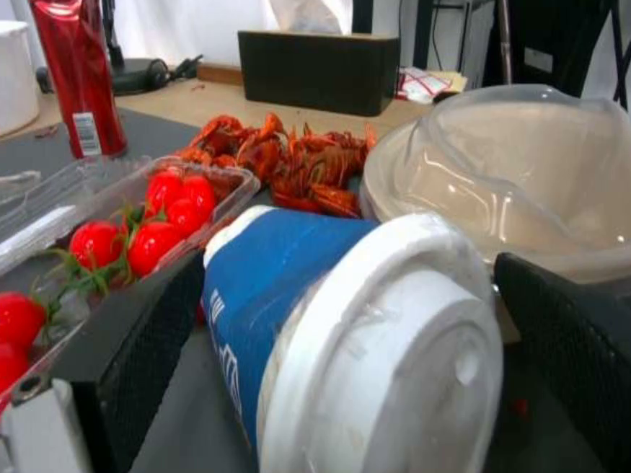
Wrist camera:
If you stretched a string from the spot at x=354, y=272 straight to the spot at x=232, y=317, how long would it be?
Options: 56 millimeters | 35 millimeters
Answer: 56 millimeters
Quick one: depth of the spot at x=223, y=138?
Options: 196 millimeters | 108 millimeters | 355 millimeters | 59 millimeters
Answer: 355 millimeters
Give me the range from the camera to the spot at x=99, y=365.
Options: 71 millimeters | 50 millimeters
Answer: 71 millimeters
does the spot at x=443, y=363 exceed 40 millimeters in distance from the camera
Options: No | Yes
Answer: Yes
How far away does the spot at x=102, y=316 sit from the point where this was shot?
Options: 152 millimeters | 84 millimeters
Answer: 84 millimeters
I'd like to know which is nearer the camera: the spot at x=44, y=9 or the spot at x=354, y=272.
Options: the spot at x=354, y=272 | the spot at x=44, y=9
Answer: the spot at x=354, y=272
